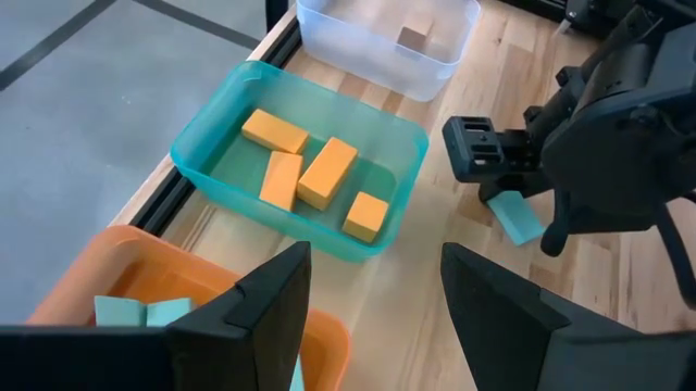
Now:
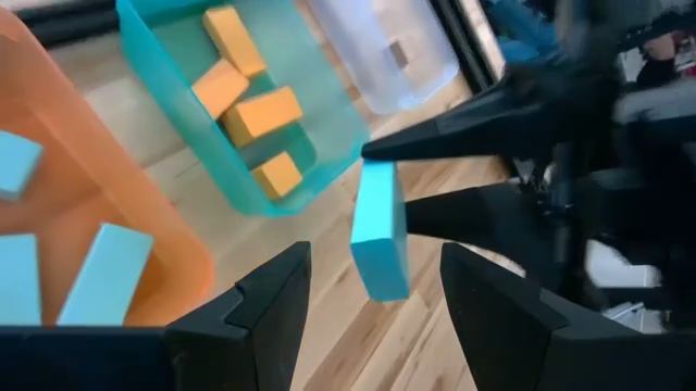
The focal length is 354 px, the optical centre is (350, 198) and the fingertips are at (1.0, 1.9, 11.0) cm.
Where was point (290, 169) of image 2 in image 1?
[374, 203]
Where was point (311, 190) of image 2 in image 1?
[400, 206]
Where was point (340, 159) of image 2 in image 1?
[413, 162]
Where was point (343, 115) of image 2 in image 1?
[394, 129]
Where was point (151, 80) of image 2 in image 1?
[233, 205]
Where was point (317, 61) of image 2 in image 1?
[343, 104]
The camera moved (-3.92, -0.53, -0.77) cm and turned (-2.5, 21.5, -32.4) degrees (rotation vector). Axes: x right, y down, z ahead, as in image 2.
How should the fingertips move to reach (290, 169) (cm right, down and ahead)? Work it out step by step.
In image 1: (374, 203)
Lens distortion: small
With the camera's turn undone = (374, 203) rotated by (2.5, -21.5, 32.4) degrees = (243, 163)
Shift in x = 243 − 290 = -47 px
Pixels from centre = 243 − 350 = -107 px
Depth = (focal length × move right − pixels from centre × move ahead) / shift = (354 × (-3.92) − (-107) × (-0.77)) / (-47) = (-1387.68 − 82.39) / (-47) = -1470.07 / (-47) = 31.3 cm
Right of the camera = (x − centre x) × depth / focal length = (290 − 350) × 31.3 / 354 = -5.3 cm
Down from the camera = (y − centre y) × depth / focal length = (169 − 198) × 31.3 / 354 = -2.6 cm
From the fingertips = (right, down, depth) − fingertips = (-5.3, -2.6, 31.3) − (1.0, 1.9, 11.0) = (-6.3, -4.5, 20.3) cm
Is that point where the fingertips would close? no
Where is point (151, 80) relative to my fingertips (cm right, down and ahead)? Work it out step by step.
In image 1: (233, 205)
Lens distortion: small
With the camera's turn undone = (233, 205) rotated by (2.5, -21.5, 32.4) degrees = (87, 69)
Shift in x = 87 − 151 = -64 px
Pixels from centre = 87 − 350 = -263 px
Depth = (focal length × move right − pixels from centre × move ahead) / shift = (354 × (-3.92) − (-263) × (-0.77)) / (-64) = (-1387.68 − 202.51) / (-64) = -1590.19 / (-64) = 24.8 cm
Right of the camera ≈ -14.1 cm
Down from the camera ≈ -8.4 cm
From the fingertips = (right, down, depth) − fingertips = (-14.1, -8.4, 24.8) − (1.0, 1.9, 11.0) = (-15.1, -10.3, 13.8) cm
Is that point where the fingertips would close? no
